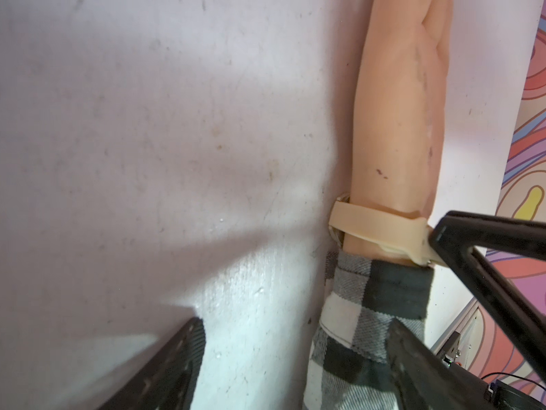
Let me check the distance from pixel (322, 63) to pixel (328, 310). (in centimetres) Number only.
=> 12.4
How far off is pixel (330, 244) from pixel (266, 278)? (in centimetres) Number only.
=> 4.9
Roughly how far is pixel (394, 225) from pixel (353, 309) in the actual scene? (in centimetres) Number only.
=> 4.8
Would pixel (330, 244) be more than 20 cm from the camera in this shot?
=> no
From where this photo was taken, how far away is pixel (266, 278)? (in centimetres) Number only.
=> 11.6
